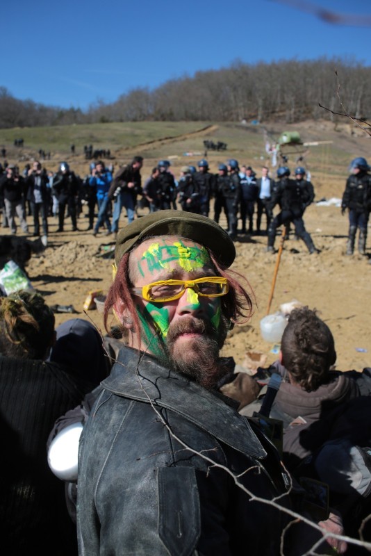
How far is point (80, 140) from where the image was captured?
161 feet

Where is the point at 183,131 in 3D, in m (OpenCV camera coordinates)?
(-0.29, -17.65, 57.16)

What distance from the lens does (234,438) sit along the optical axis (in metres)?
1.31

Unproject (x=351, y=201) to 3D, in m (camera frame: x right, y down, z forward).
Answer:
(3.77, -1.74, 10.72)

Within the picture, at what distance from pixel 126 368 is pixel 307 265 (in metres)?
9.19

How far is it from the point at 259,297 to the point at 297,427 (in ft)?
18.4

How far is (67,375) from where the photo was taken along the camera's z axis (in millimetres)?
2447

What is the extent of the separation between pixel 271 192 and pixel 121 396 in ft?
43.5

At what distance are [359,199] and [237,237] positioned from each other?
12.1 ft

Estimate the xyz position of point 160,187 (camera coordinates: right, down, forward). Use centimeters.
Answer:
(-70, -254, 1339)

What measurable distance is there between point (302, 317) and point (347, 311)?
201 inches

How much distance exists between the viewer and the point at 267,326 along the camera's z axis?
6.33 m

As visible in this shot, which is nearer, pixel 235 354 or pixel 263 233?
pixel 235 354

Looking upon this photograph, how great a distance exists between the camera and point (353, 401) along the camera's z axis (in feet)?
8.10

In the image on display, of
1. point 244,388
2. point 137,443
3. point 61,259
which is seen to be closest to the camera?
point 137,443

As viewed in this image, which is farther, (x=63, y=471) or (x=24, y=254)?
(x=24, y=254)

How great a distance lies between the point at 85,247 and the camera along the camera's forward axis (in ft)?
37.3

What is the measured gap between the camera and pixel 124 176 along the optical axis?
11.8m

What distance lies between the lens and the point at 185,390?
1.40m

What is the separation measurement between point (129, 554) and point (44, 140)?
52.7m

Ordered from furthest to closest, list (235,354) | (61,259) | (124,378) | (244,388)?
(61,259)
(235,354)
(244,388)
(124,378)

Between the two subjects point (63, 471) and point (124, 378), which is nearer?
point (124, 378)

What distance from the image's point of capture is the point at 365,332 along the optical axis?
6.84 m
